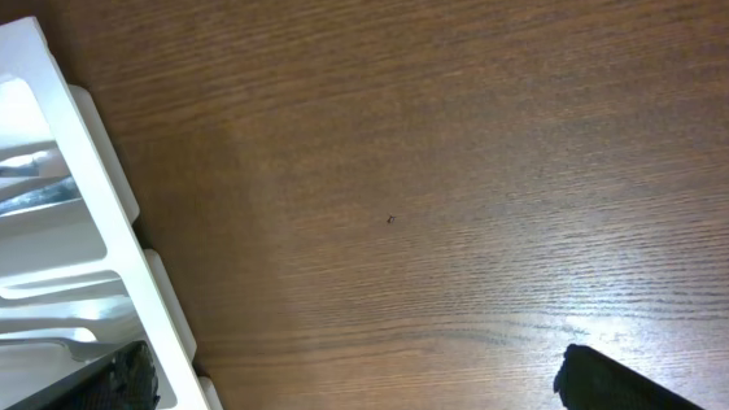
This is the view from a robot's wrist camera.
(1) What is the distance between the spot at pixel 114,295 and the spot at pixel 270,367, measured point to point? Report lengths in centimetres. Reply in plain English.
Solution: In the real scene, the spot at pixel 114,295 and the spot at pixel 270,367 are separated by 12 centimetres, point to point.
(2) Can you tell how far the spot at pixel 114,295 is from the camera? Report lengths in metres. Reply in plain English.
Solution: The spot at pixel 114,295 lies at roughly 0.28 metres from the camera.
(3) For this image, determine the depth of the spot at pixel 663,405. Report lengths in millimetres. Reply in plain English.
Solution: The distance from the camera to the spot at pixel 663,405 is 66 millimetres.
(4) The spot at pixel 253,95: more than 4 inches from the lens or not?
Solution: Yes.
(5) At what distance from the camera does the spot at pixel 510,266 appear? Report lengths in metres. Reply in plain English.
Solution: The spot at pixel 510,266 has a depth from the camera of 0.26 metres.
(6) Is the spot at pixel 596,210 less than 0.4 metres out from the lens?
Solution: Yes.
